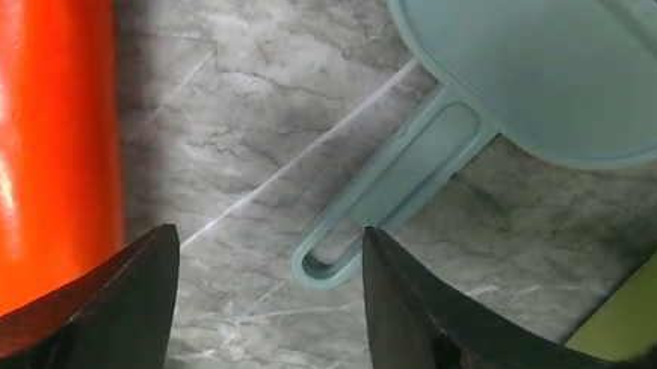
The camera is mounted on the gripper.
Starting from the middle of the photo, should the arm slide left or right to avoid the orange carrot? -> right
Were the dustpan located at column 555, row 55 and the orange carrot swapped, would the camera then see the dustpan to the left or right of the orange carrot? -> left
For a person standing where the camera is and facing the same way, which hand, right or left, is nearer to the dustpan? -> right
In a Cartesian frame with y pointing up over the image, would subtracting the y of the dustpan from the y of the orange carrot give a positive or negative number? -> negative
